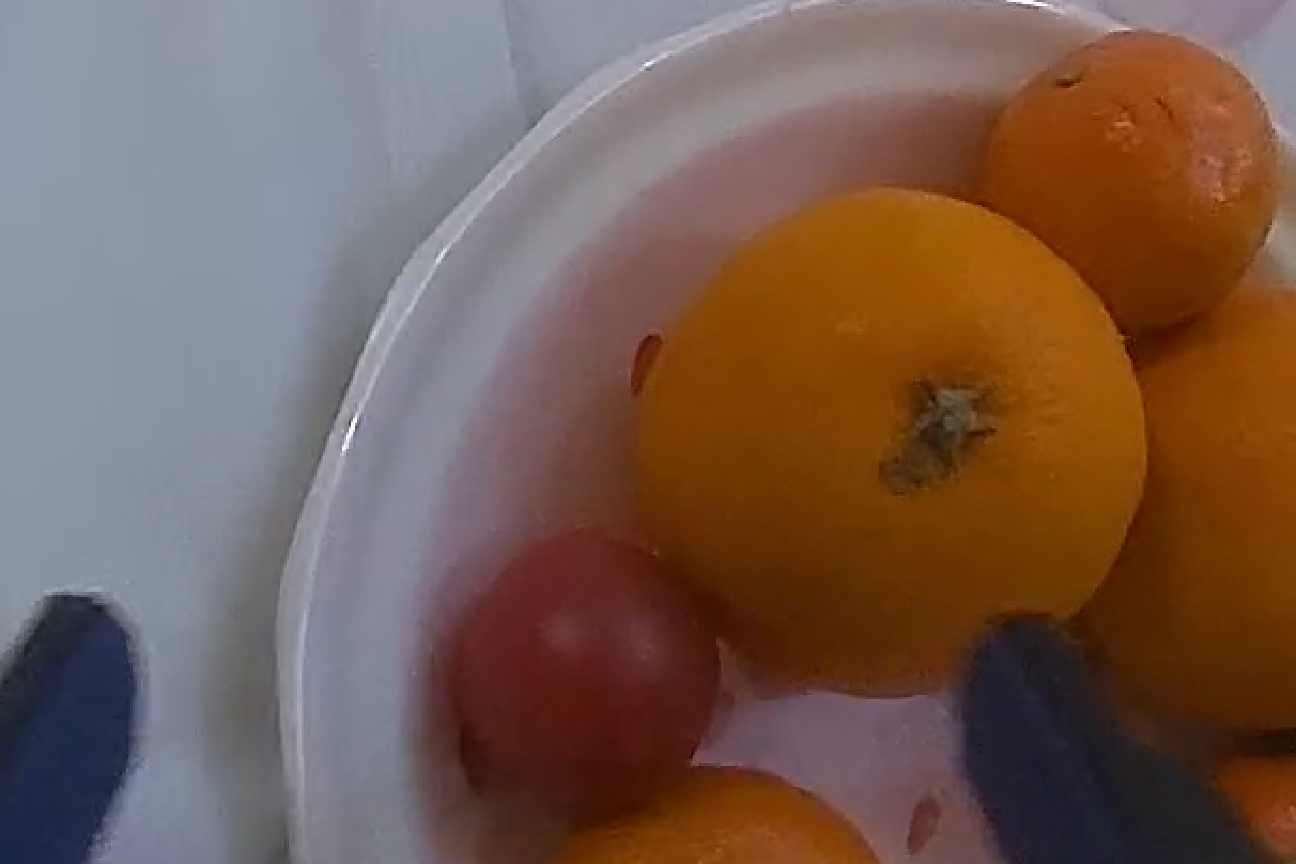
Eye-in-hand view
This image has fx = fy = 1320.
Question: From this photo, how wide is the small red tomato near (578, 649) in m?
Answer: 0.031

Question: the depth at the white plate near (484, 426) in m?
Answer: 0.160

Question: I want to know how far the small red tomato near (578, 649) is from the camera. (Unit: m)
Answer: 0.142

